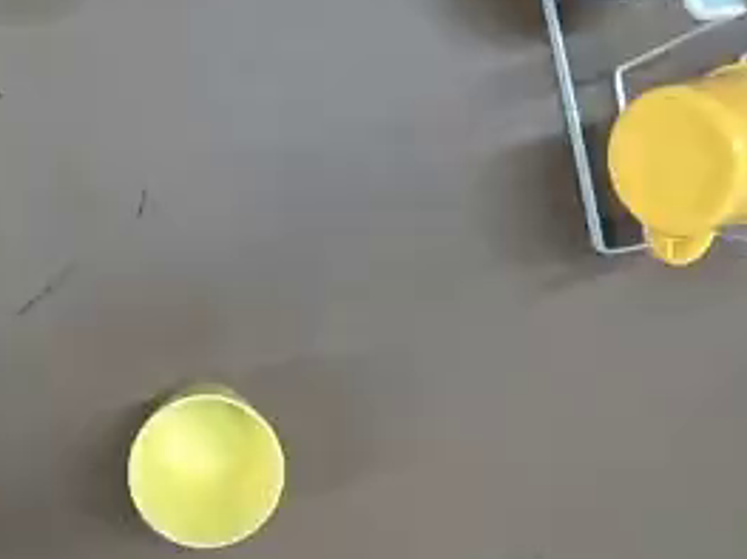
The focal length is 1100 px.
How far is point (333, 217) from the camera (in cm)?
61.8
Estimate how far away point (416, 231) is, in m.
0.62
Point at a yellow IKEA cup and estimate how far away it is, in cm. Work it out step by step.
Pixel: (203, 466)
Opposite edges: (149, 527), (262, 414)
Size in the image = √((262 − 149)² + (527 − 414)²) = 160 px
Physical size ≈ 8.4 cm
Distance from the camera = focal length × physical size ÷ size in the image = 1100 × 8.4 ÷ 160 = 57.8 cm
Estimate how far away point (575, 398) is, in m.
0.62
